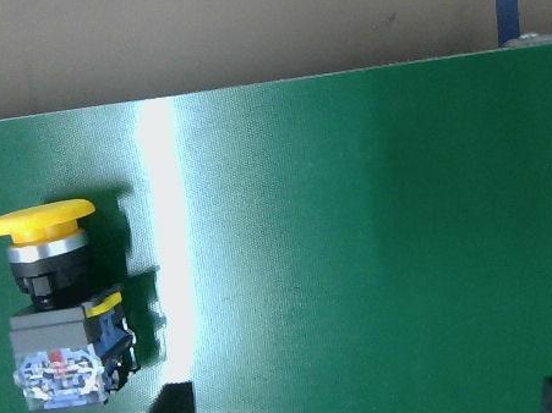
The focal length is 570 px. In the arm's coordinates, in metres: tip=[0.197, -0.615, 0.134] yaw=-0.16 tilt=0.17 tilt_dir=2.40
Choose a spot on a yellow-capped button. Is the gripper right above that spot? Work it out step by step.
Yellow-capped button: pixel (49, 221)
Where the gripper would land: (377, 329)
Error right in the picture ≈ -0.125 m
Error up in the picture ≈ 0.046 m
Picture right, in the arm's axes = (cos(yaw), sin(yaw)) = (cos(-0.16), sin(-0.16)) = (0.987, -0.159)
Picture up, in the arm's axes = (-sin(yaw), cos(yaw)) = (0.159, 0.987)
Move = error right × picture right + error up × picture up = -0.125 × (0.987, -0.159) + 0.046 × (0.159, 0.987) = (-0.116, 0.065) m
New position = tip + move = (0.197, -0.615) + (-0.116, 0.065) = (0.081, -0.550) m
Length of the move = √((-0.116)² + 0.065²) = 0.133 m
Lined up (within 0.02 m)? 0.133 ≥ 0.02, so no
